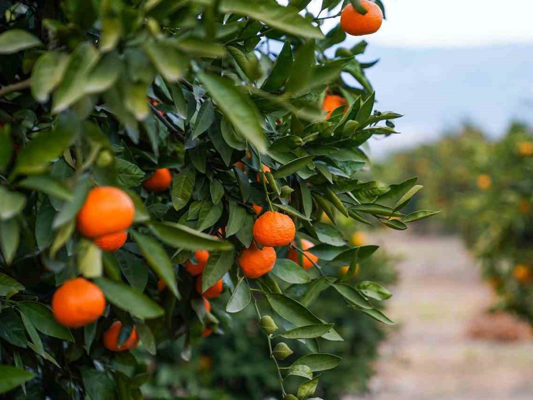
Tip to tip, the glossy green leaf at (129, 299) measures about 0.08m.
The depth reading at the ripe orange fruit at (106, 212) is 1.03m.
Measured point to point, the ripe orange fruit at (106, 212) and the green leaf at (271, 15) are 0.27m apart.
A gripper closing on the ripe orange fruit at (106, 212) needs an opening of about 0.06m.
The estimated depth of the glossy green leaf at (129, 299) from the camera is 1.07m.
